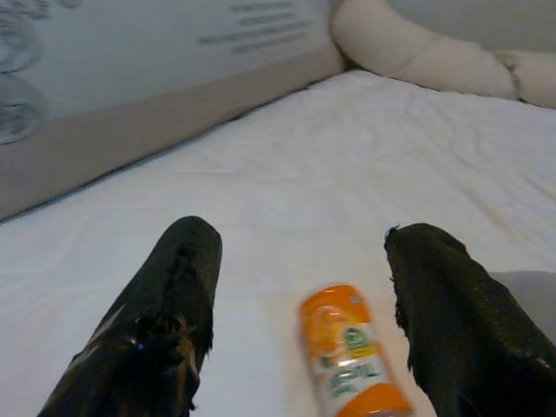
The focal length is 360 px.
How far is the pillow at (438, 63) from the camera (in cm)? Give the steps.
Real span ≈ 48.5 cm
Edge pixels: (334, 14), (507, 97)
Span in pixels = √((507 − 334)² + (97 − 14)²) = 192 px
Distance from the camera = focal length × real span / span in pixels = 360 × 48.5 / 192 = 90.9 cm
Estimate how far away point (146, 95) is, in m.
0.497
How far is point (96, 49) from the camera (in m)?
0.429
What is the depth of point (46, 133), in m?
0.402
